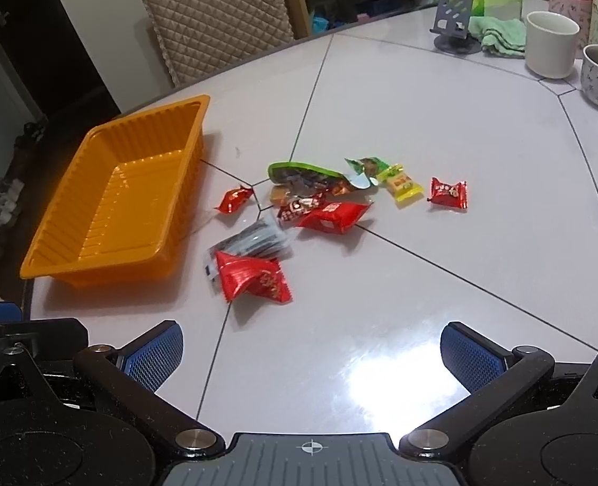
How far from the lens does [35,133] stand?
2472 millimetres

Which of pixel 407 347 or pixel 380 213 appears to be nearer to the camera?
pixel 407 347

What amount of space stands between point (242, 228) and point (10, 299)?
5.839 ft

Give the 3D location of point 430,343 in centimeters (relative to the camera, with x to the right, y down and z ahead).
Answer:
(10.8, 8.3, 30.8)

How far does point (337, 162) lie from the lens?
46.2cm

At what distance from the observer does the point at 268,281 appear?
13.90 inches

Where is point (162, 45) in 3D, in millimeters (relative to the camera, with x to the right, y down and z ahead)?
(-445, -629, 1107)

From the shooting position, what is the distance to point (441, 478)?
0.157ft

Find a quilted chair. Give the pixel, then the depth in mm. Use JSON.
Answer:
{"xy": [212, 11], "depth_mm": 1080}

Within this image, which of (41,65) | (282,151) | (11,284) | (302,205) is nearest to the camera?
(302,205)

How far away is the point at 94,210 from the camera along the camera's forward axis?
0.51 m

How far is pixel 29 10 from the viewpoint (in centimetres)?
203.5

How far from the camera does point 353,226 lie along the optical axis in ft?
1.31

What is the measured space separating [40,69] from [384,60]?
119.22 inches

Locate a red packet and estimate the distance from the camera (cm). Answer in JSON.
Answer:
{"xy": [254, 277], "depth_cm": 34.4}

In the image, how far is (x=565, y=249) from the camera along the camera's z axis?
0.32 meters

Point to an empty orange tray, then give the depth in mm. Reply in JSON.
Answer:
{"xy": [63, 229], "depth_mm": 456}

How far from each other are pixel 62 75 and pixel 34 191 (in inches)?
43.39

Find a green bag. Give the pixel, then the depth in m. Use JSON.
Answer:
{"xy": [307, 176], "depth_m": 0.419}

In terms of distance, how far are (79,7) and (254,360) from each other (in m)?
1.44

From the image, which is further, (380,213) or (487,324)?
(380,213)

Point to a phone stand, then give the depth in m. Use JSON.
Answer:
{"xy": [456, 17], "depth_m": 0.519}

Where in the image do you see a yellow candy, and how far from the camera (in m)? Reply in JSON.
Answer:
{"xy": [403, 182], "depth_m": 0.402}
